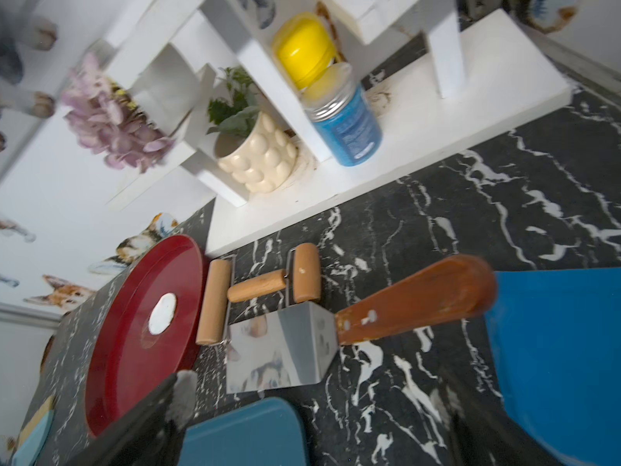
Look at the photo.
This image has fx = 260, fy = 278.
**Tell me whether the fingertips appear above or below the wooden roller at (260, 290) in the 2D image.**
below

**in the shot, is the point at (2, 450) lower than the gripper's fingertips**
yes

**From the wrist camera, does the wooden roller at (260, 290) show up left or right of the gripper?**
left

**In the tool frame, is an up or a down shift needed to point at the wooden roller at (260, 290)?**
down

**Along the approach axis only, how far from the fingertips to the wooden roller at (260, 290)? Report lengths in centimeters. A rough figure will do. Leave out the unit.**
19

